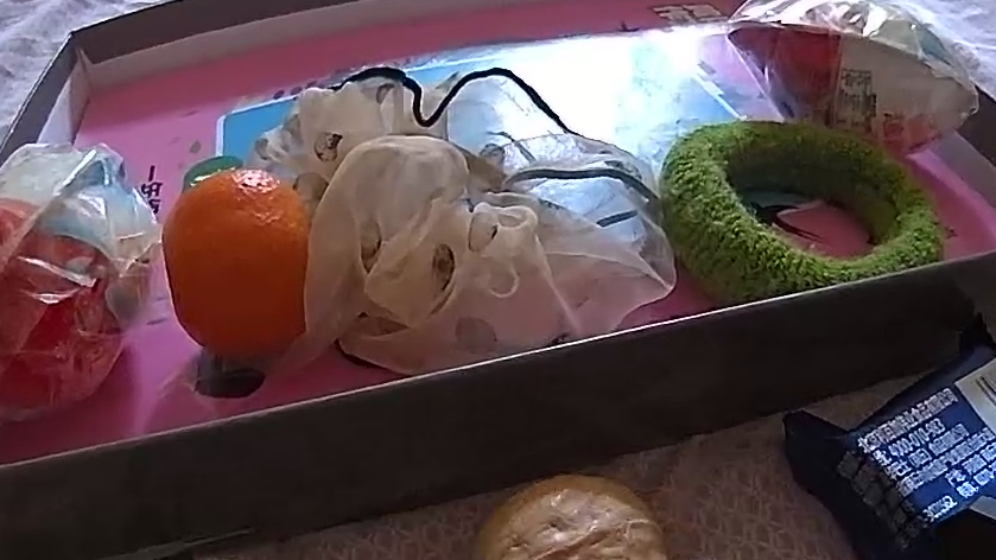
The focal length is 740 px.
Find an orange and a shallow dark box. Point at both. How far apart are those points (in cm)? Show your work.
Orange: pixel (238, 229), depth ~ 13.7 cm
Shallow dark box: pixel (435, 438), depth ~ 12.4 cm
Offset in the image plane ~ 5.6 cm
Depth offset = 13.7 - 12.4 = 1.3 cm
Total distance = sqrt(offset in the image plane**2 + depth offset**2) = sqrt(5.6**2 + 1.3**2) = 5.7 cm
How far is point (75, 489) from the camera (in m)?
0.113
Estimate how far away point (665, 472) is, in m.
0.141
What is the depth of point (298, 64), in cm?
25.9
